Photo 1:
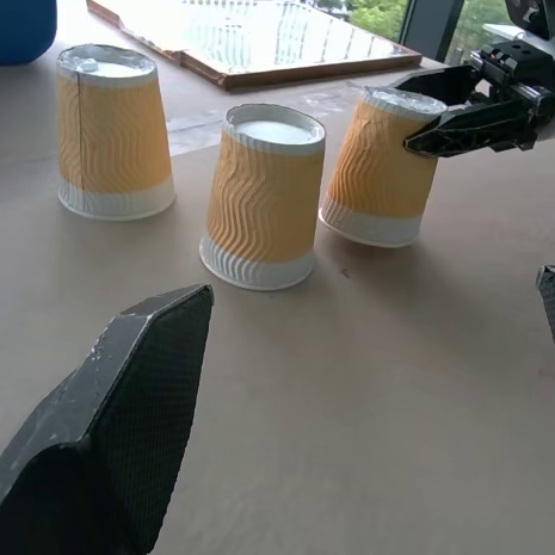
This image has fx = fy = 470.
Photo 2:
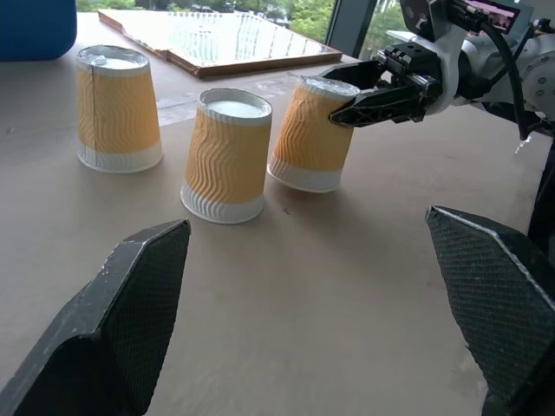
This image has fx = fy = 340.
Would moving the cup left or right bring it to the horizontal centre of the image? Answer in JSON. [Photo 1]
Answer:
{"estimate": "right"}
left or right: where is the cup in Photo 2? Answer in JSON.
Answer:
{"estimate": "left"}
